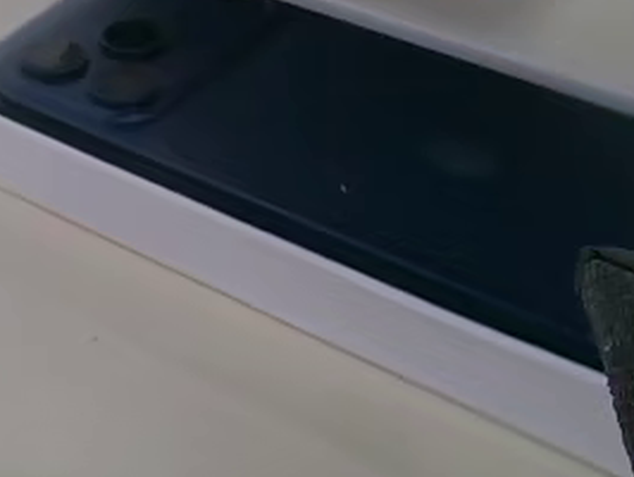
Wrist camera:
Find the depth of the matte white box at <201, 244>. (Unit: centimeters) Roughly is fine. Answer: 19
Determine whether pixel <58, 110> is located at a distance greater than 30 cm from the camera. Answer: nope
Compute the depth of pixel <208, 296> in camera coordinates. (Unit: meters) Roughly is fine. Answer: 0.19
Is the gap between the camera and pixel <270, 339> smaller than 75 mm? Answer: nope
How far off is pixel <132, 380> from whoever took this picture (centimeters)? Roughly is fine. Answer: 17
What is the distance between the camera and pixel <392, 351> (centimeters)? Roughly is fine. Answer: 18
